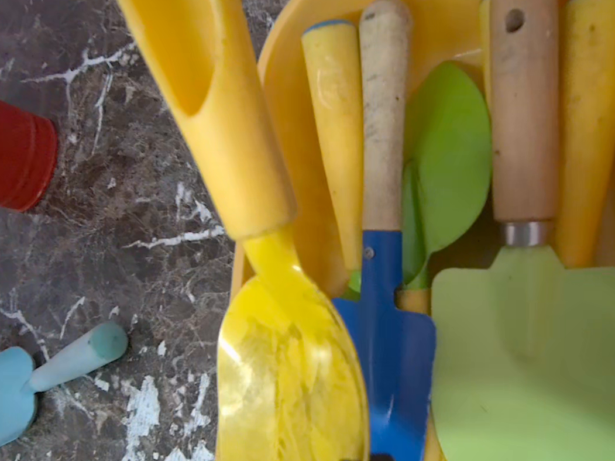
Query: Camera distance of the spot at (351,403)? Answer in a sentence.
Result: I'd estimate 0.092 m.
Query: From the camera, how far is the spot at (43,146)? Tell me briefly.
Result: Roughly 0.404 m from the viewpoint.
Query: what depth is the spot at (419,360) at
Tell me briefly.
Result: Close to 0.148 m.
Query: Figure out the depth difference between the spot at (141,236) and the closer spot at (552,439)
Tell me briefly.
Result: 0.194 m, approximately.
